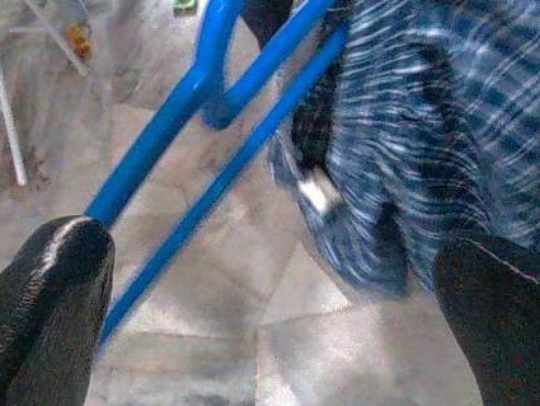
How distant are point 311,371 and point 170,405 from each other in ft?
0.809

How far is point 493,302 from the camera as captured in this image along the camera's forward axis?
85 mm

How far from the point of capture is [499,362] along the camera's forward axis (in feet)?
0.275

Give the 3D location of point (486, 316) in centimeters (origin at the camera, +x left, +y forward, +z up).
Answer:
(-3.6, 8.8, -1.9)

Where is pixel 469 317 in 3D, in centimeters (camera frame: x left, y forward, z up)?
(-3.6, 9.3, -2.1)

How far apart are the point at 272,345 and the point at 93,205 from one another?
0.799 metres

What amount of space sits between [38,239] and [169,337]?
89.9cm

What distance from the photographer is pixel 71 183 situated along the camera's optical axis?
1.209 meters

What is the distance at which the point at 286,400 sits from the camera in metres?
0.847

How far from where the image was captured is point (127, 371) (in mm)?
905

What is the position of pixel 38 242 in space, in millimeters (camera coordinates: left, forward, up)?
(38, 82, -6)

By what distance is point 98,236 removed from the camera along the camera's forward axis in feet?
0.297

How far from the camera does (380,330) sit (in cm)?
91.4

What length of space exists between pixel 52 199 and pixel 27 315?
1.218 metres

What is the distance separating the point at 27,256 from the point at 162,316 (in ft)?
3.036

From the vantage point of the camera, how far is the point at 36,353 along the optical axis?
2.47 inches

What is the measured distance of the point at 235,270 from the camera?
101.3cm

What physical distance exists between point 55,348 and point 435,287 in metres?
0.073
